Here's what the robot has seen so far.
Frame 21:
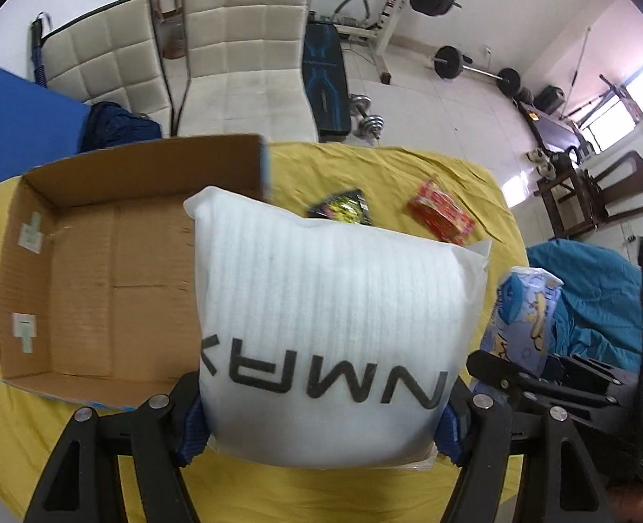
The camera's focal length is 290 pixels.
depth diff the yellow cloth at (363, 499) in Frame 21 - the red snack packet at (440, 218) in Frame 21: -107 mm.
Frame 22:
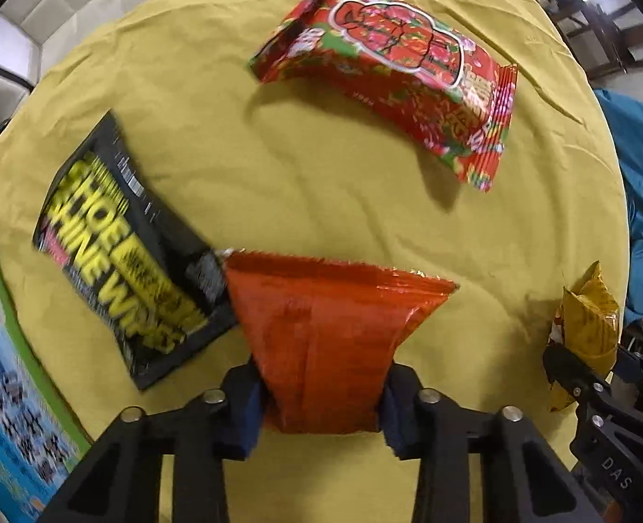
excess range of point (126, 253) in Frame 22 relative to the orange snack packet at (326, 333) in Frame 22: 24 mm.
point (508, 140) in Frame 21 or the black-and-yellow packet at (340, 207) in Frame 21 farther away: Point (508, 140) in Frame 21.
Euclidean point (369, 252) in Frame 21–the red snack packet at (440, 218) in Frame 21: 351 mm.
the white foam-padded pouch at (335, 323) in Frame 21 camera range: 74 mm.
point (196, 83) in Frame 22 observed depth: 105 mm.
